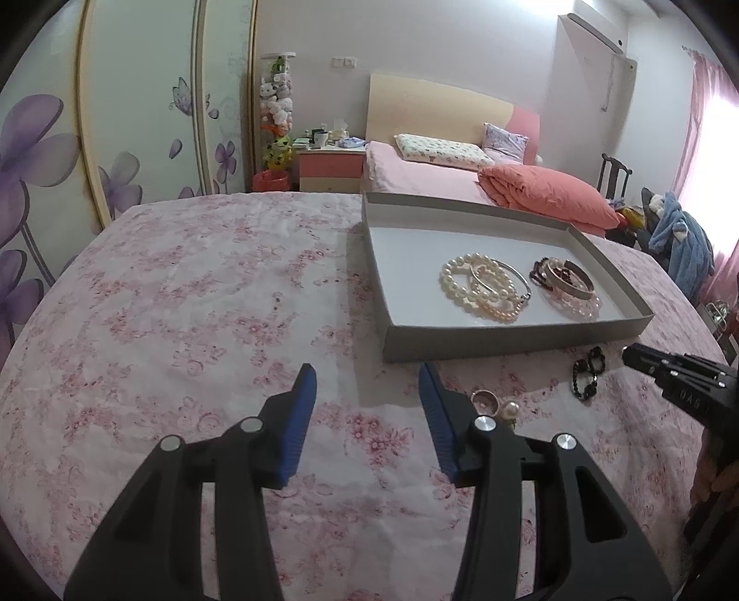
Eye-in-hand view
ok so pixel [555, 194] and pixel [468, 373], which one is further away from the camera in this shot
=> Pixel [555, 194].
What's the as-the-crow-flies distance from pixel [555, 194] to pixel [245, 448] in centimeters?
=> 142 centimeters.
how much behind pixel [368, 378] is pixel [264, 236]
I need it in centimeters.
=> 11 centimeters.
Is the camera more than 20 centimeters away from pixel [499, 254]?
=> Yes.
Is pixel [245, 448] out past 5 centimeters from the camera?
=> Yes.
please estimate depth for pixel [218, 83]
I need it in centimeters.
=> 106 centimeters.
